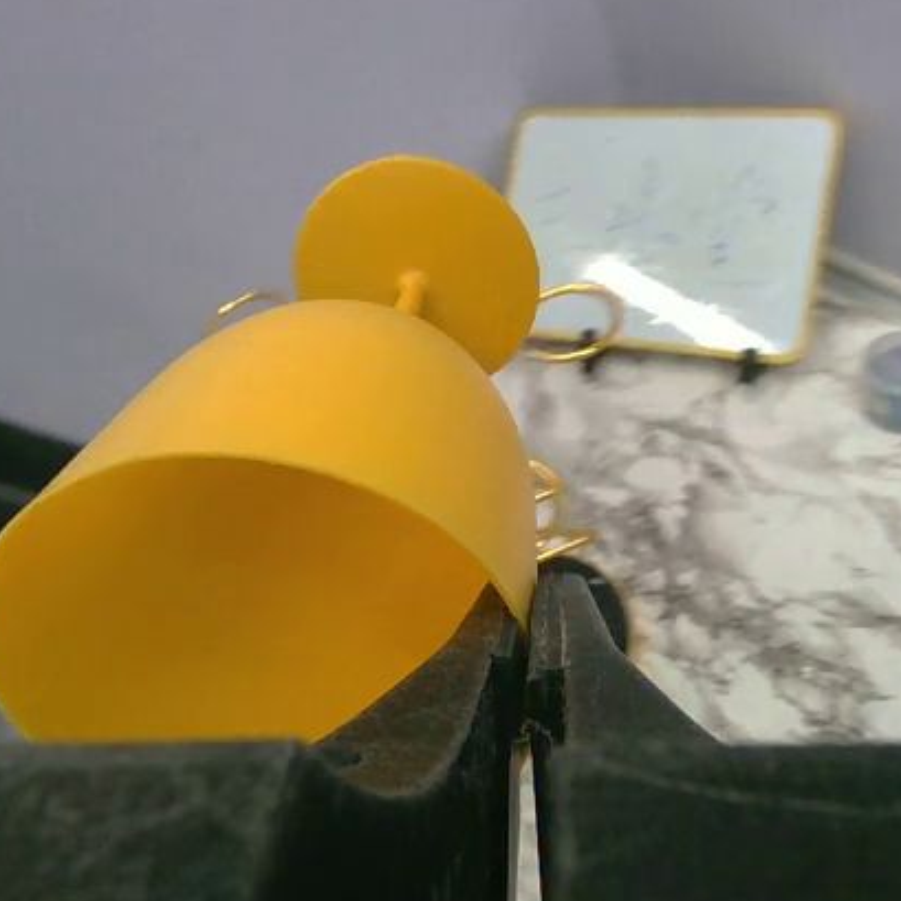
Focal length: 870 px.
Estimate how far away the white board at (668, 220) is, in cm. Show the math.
True size ≈ 20.9 cm
Opposite edges: (654, 350), (680, 111)
Apparent size = sqrt((680 - 654)^2 + (350 - 111)^2) = 240 px
Distance from the camera = focal length * true size / apparent size = 870 * 20.9 / 240 = 75.8 cm
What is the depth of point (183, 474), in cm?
16.0
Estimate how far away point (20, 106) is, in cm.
54.6
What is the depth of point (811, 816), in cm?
3.3
